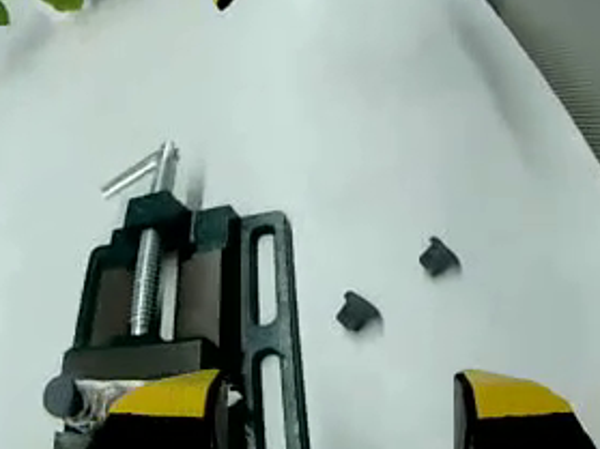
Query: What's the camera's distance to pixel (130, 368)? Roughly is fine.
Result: 18 cm
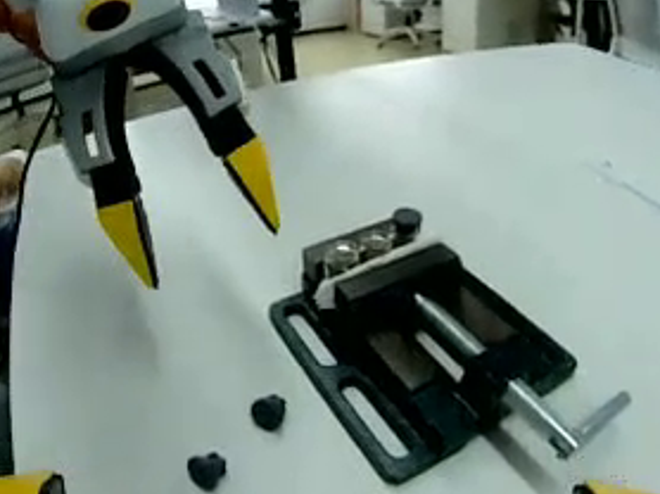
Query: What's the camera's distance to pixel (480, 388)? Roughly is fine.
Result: 24 cm
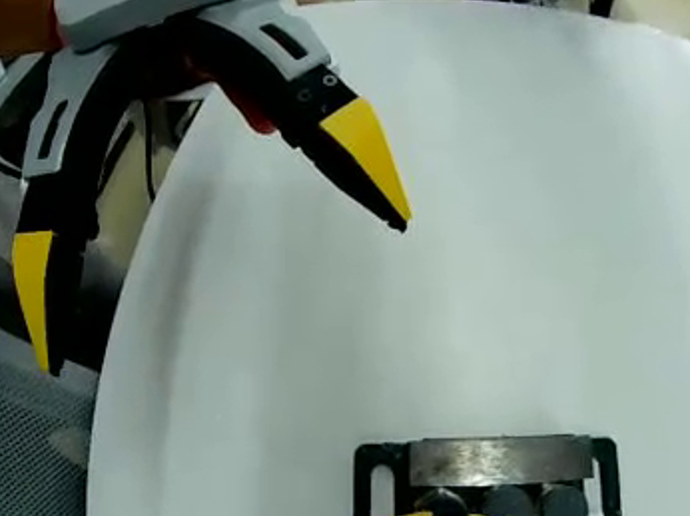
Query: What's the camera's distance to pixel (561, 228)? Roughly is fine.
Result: 26 cm
